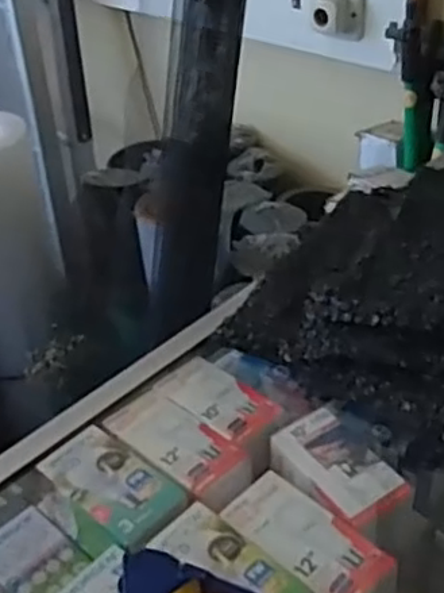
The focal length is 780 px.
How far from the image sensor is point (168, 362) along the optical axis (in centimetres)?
76.5

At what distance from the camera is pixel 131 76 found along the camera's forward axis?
1851mm

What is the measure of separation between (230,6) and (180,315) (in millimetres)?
359

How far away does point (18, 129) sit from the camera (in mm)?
1507

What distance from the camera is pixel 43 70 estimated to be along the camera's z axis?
179.0 cm

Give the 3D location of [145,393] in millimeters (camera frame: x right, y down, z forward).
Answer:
(-72, 91, 742)

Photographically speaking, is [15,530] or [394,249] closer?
[15,530]

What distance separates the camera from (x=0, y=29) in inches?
70.46

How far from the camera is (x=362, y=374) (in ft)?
2.284

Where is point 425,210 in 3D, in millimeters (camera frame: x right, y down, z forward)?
(219, -93, 831)

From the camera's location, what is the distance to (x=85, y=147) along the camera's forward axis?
1925mm

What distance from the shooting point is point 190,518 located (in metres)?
0.614

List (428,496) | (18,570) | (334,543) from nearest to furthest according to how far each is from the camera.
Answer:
(334,543) → (18,570) → (428,496)

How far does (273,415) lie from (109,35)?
1.336m

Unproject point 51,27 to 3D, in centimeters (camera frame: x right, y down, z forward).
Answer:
(-38.8, -61.3, 174.9)

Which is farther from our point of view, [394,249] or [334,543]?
[394,249]

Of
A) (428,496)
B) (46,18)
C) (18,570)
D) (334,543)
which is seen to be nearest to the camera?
(334,543)

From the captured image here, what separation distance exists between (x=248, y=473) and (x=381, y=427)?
158mm

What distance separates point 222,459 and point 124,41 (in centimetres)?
137.5

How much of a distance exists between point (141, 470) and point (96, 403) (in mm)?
92

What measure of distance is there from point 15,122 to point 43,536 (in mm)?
1017

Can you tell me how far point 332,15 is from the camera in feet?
3.954

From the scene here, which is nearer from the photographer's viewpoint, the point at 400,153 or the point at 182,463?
the point at 182,463
